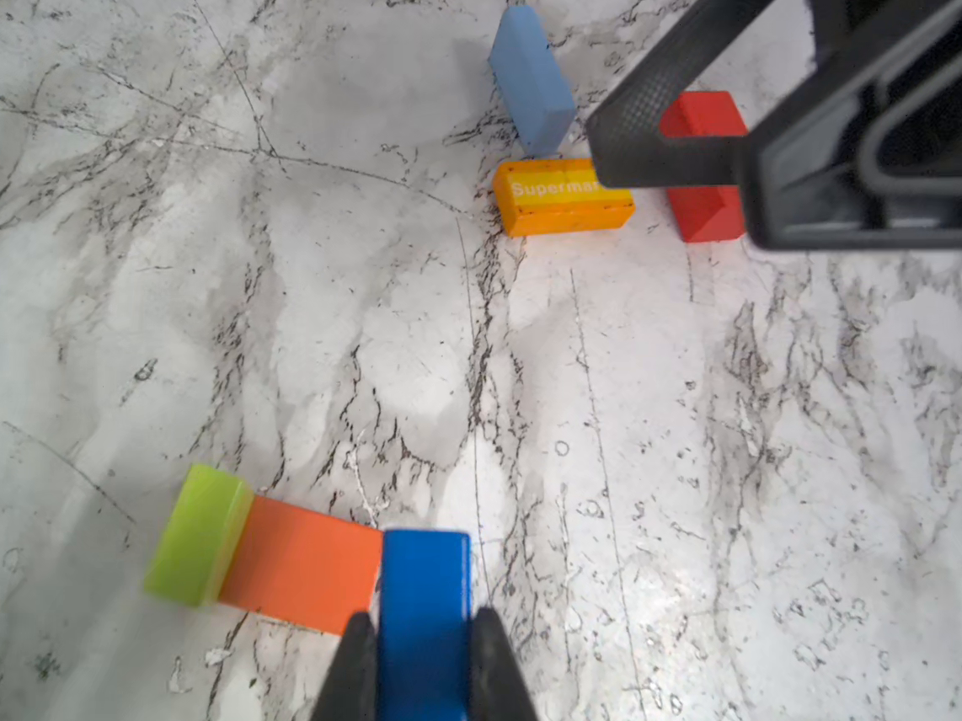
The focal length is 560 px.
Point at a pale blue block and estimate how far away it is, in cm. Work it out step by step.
Position in the image: (535, 90)
Opposite edges: (503, 15), (559, 146)
Apparent size = √((559 - 503)² + (146 - 15)²) = 142 px
Physical size ≈ 6.4 cm
Depth = focal length × physical size / apparent size = 560 × 6.4 / 142 = 25.2 cm
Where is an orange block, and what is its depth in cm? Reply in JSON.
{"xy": [305, 568], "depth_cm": 17.0}
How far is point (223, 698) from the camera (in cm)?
16.6
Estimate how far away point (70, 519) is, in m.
0.177
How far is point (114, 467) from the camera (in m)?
0.185
